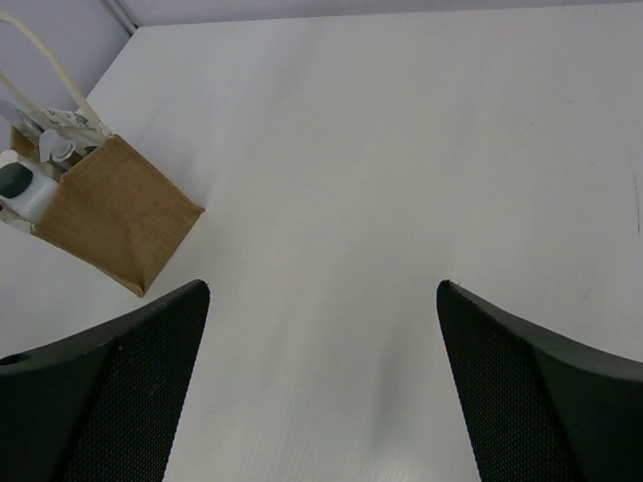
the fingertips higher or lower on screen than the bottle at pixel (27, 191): lower
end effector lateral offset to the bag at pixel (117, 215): 0.237 m left
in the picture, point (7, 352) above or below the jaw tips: below
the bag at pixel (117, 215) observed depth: 0.445 m
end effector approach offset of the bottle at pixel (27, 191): 0.200 m
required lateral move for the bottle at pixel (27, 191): left
